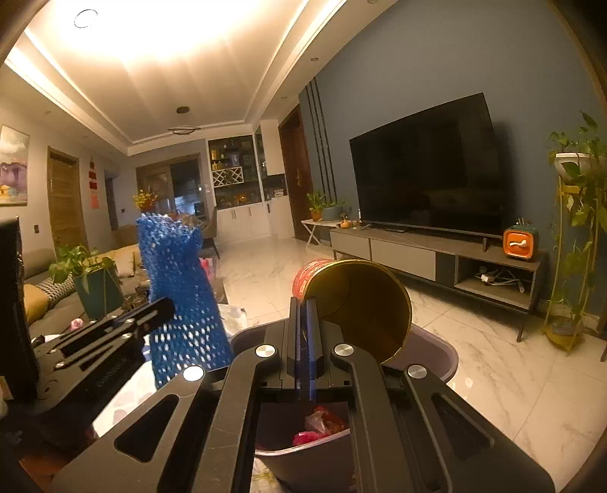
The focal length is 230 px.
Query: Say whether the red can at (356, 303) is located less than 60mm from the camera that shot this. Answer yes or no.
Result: no
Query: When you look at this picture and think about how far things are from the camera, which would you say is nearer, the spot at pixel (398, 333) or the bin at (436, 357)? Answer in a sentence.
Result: Checking the spot at pixel (398, 333) against the bin at (436, 357), the one with less depth is the spot at pixel (398, 333).
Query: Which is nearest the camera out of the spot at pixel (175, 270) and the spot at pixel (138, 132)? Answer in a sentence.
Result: Of the two, the spot at pixel (175, 270) and the spot at pixel (138, 132), the one nearest the camera is the spot at pixel (175, 270).
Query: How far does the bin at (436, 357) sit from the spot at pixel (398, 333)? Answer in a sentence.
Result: As the crow flies, the spot at pixel (398, 333) to the bin at (436, 357) is 138mm.
